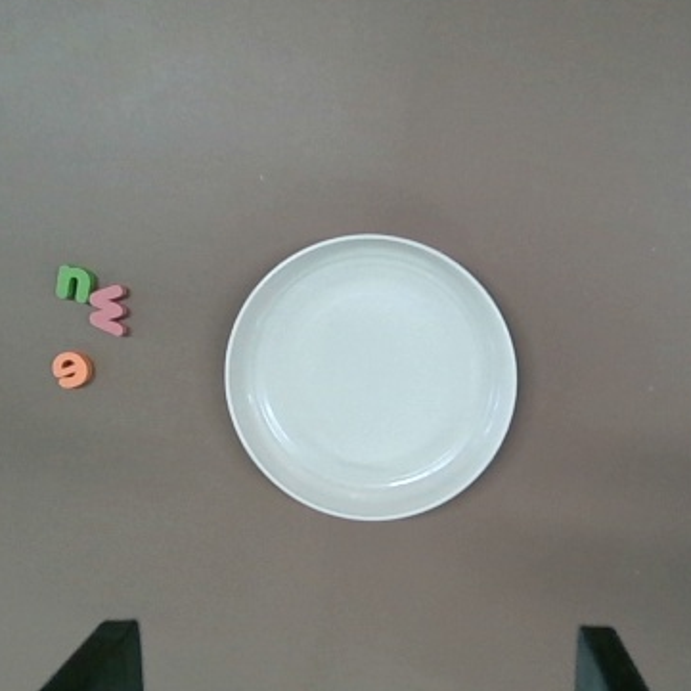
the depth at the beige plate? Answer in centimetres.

about 52.4 centimetres

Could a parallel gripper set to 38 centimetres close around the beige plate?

yes

